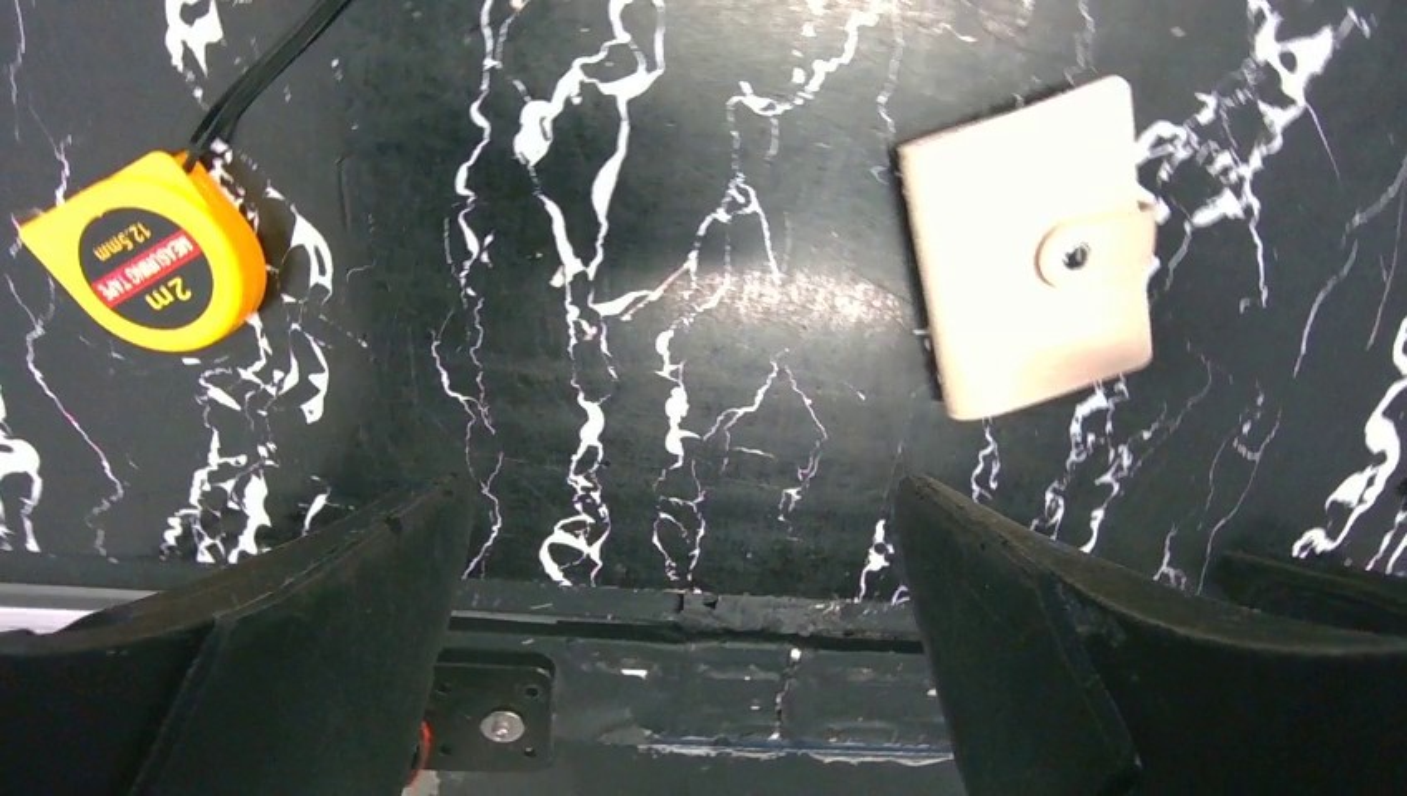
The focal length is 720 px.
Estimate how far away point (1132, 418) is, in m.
0.30
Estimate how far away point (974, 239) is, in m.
0.24
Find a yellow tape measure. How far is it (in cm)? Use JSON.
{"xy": [148, 249], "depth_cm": 22.5}
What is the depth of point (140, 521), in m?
0.29
